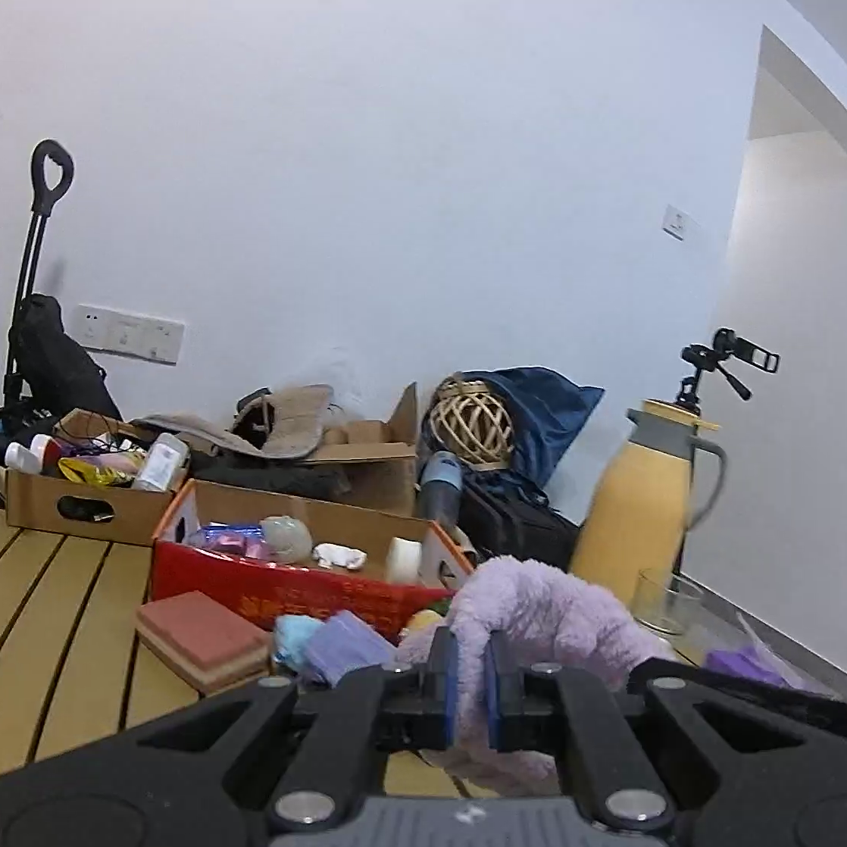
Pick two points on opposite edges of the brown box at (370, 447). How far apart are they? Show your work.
Physical size: about 14.9 cm
Opposite edges: (319, 446), (415, 449)
Size in pixels = sqrt((415 - 319)^2 + (449 - 446)^2) = 96 px
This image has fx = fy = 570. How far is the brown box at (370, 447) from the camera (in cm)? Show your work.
Depth = focal length * physical size / size in pixels = 570 * 14.9 / 96 = 88.5 cm
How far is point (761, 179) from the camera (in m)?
2.40
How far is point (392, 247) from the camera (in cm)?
115.4
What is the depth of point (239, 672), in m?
0.39
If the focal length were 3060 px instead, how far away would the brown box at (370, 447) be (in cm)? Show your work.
Depth = focal length * physical size / size in pixels = 3060 * 14.9 / 96 = 474.9 cm
